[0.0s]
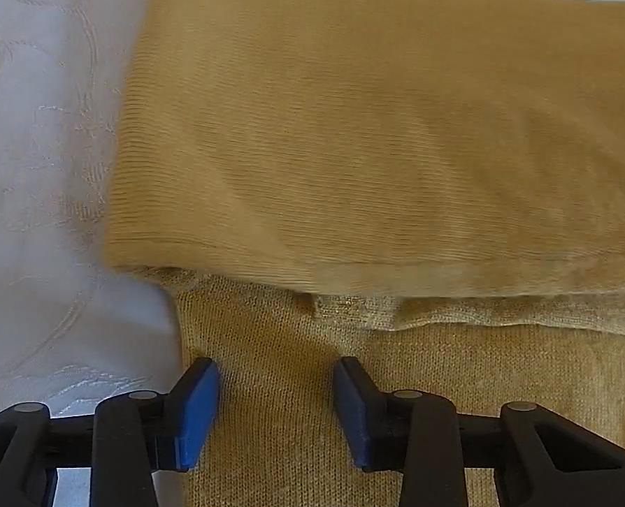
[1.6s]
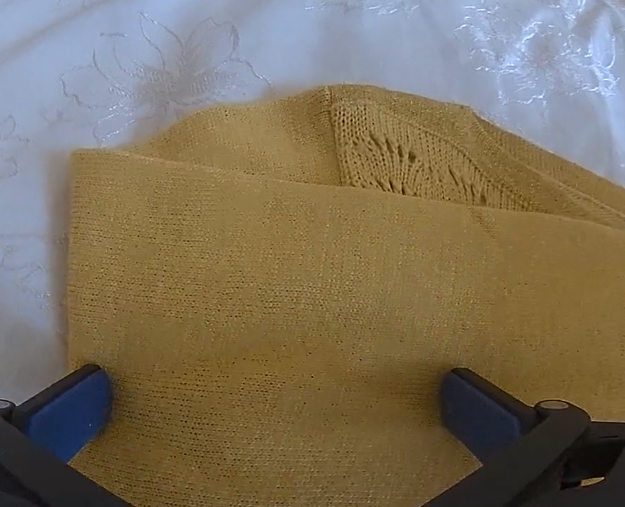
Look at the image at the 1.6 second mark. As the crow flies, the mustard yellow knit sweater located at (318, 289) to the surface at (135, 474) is 0.066 m.
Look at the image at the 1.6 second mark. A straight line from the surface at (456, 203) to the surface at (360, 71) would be 0.061 m long.
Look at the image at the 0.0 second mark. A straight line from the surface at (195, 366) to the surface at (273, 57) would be 0.087 m long.
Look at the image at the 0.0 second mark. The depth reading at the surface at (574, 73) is 0.139 m.
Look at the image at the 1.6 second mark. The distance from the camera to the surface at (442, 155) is 0.161 m.
